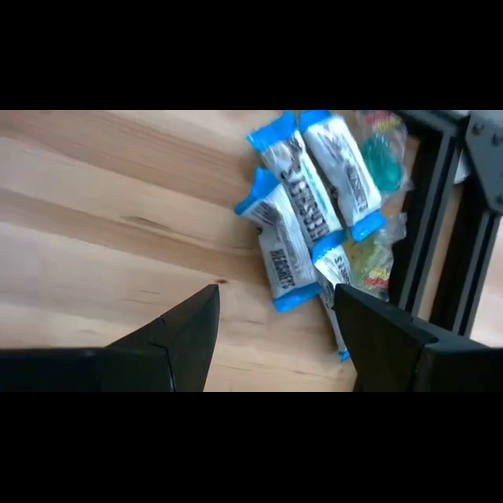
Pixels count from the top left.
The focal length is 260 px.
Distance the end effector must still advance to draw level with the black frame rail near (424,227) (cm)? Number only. 7.9
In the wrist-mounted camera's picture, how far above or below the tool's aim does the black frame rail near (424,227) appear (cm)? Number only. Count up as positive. 0.8
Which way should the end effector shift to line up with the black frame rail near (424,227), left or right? right
